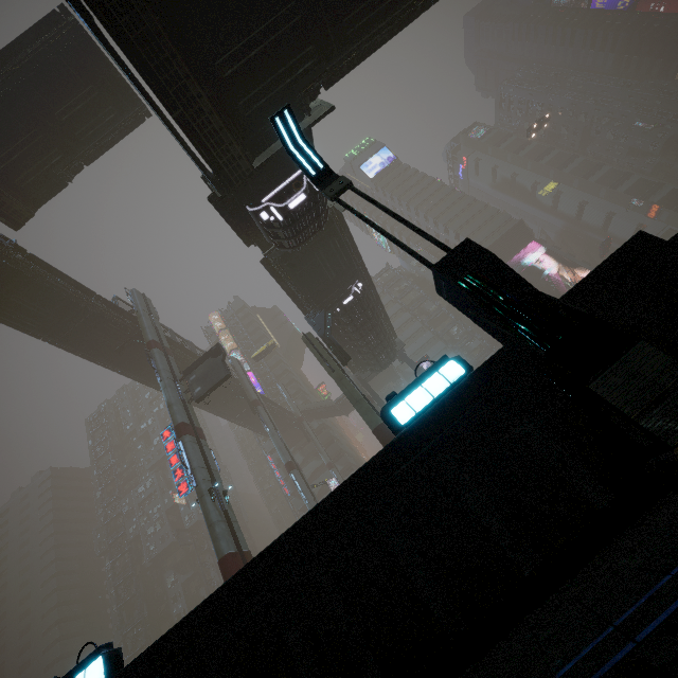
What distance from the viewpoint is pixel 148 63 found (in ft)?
30.4

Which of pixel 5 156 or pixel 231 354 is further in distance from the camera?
pixel 231 354

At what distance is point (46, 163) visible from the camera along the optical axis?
68.4 feet

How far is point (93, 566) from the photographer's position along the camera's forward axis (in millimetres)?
78625

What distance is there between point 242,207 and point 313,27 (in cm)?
681

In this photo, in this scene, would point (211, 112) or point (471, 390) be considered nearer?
point (471, 390)

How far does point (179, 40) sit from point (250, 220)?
707 cm

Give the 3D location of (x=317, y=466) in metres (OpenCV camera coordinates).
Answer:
(-3.80, 22.32, 59.28)

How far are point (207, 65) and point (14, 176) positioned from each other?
18.5 m

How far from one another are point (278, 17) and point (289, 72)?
142 centimetres

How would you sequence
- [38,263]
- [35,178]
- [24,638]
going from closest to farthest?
[35,178] < [38,263] < [24,638]

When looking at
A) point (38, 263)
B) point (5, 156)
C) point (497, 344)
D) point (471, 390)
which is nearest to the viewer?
point (471, 390)

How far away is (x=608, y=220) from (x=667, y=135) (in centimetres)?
2009

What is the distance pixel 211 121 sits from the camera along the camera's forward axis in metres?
10.9

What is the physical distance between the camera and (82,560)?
77.1 metres

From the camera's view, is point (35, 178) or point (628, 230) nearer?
point (35, 178)

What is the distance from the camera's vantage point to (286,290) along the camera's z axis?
23.0 m

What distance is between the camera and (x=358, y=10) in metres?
11.7

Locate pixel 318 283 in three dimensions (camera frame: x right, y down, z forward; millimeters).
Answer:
(-1404, -3781, 23047)

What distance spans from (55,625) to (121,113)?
305 ft

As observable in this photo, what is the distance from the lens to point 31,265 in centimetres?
2400

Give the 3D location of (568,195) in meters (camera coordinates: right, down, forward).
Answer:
(51.55, -32.26, 76.19)

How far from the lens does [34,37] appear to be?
18.1 metres
